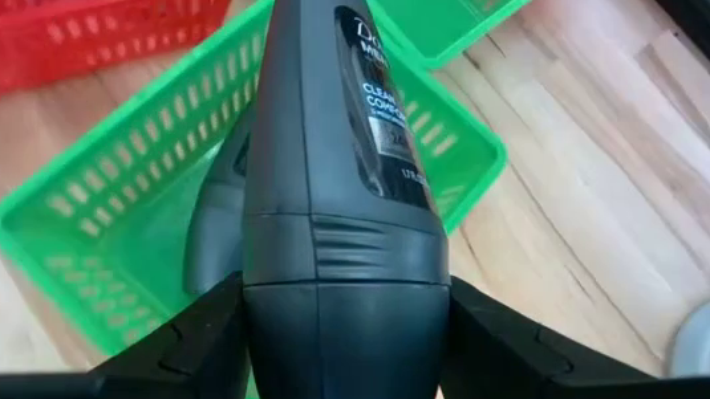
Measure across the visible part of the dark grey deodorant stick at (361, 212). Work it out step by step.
Physical size ≈ 3.9 cm
Edge pixels: (244, 212), (434, 212)
Size in pixels = 434 - 244 = 190 px
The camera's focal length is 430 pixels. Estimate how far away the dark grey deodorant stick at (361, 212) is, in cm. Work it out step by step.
Depth = focal length × physical size / size in pixels = 430 × 3.9 / 190 = 8.8 cm
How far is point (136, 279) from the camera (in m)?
0.185
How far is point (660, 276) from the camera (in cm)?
23.0
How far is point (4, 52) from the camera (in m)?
0.162
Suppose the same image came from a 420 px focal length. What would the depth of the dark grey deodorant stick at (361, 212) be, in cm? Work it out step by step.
Depth = focal length × physical size / size in pixels = 420 × 3.9 / 190 = 8.6 cm
